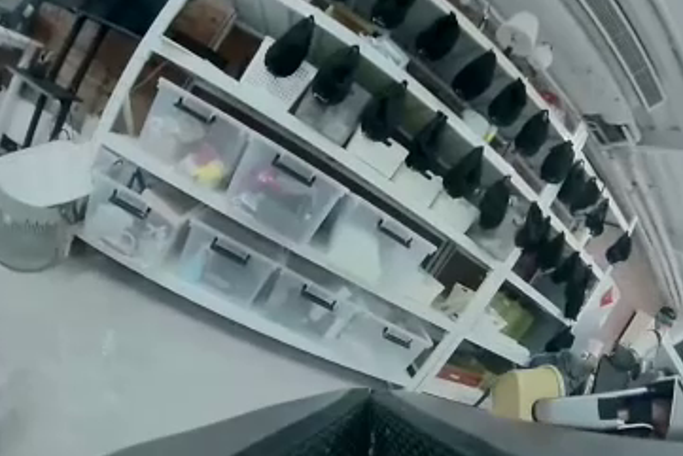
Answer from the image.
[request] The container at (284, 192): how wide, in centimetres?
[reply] 37.8 centimetres
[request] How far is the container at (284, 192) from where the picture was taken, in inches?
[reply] 40.9 inches
